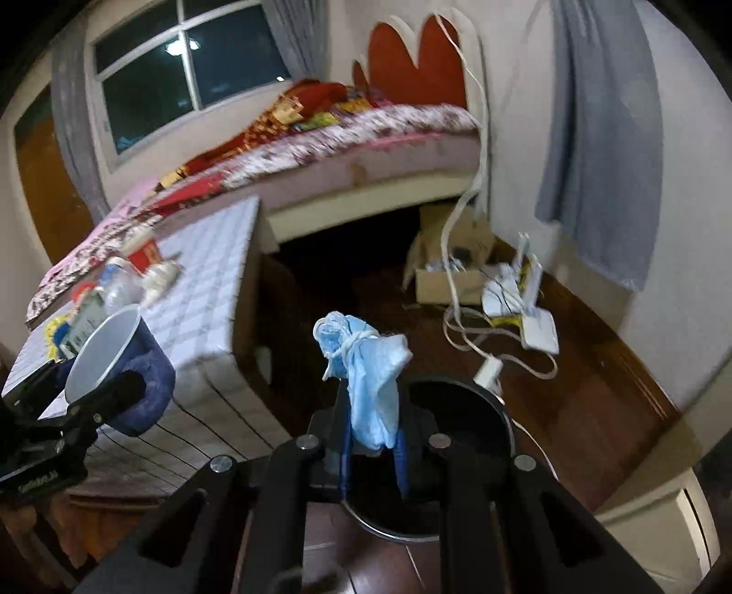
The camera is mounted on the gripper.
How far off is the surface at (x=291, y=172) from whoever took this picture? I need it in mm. 640 millimeters
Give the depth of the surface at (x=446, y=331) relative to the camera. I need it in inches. 30.0 inches
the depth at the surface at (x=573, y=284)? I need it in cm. 65.6 centimeters
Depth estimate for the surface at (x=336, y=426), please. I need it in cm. 8.6 centimeters
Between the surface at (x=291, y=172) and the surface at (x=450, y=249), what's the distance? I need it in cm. 60.5 centimeters
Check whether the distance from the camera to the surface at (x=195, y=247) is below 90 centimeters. yep
